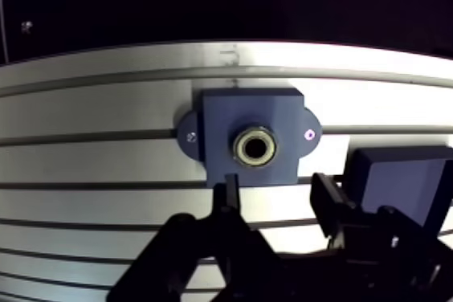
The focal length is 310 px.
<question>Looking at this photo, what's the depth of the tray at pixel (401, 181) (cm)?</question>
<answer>27.7 cm</answer>
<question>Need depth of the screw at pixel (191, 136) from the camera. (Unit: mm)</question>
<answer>245 mm</answer>
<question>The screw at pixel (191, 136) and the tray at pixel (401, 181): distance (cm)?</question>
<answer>21.4 cm</answer>
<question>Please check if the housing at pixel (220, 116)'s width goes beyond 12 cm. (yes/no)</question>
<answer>No</answer>
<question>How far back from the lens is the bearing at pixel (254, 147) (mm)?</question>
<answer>232 mm</answer>
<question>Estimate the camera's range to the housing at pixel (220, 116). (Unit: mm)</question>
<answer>224 mm</answer>
